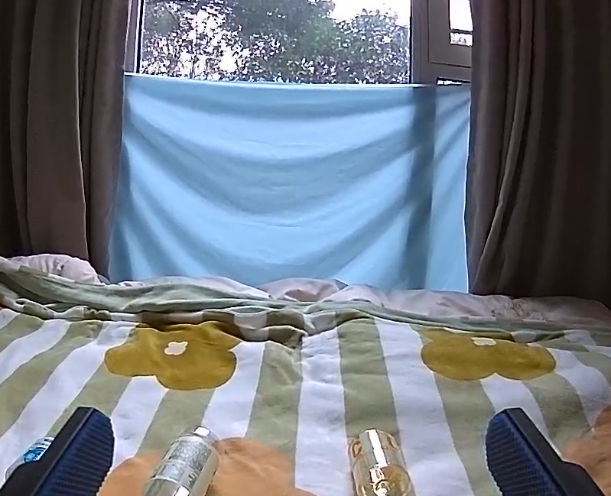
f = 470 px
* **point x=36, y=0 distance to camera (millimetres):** 1055
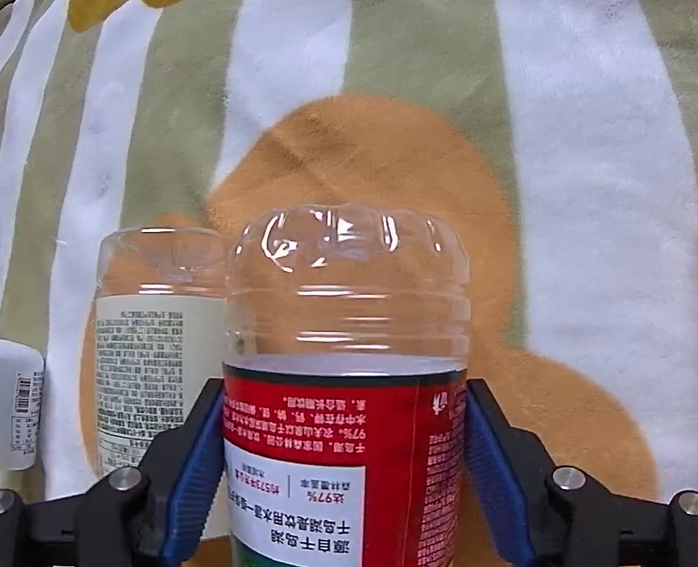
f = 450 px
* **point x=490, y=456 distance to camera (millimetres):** 87
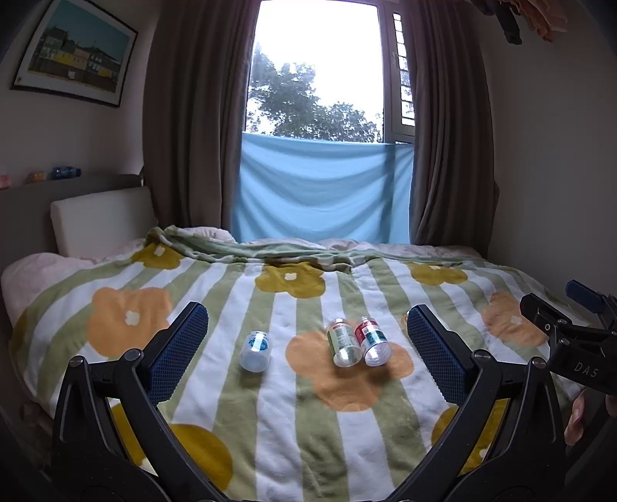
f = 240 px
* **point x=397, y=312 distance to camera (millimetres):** 629
